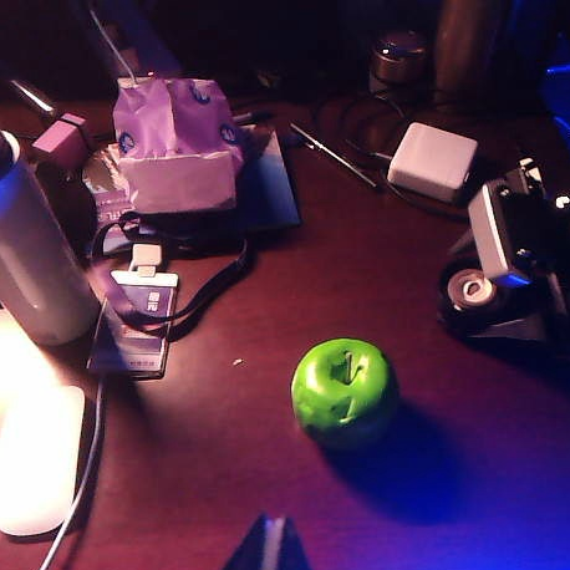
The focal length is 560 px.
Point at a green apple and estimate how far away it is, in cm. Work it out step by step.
Position in the image: (345, 392)
Opposite edges: (336, 338), (352, 448)
Span in pixels = sqrt((352 - 336)^2 + (448 - 338)^2) = 111 px
Real span ≈ 8.0 cm
Distance = focal length * real span / span in pixels = 560 * 8.0 / 111 = 40.4 cm
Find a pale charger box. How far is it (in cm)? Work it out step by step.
Position in the image: (432, 161)
Opposite edges: (397, 150), (469, 174)
Span in pixels = sqrt((469 - 397)^2 + (174 - 150)^2) = 76 px
Real span ≈ 7.9 cm
Distance = focal length * real span / span in pixels = 560 * 7.9 / 76 = 58.2 cm
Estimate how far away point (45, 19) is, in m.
0.647
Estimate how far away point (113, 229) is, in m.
0.552
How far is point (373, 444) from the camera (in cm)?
44.5
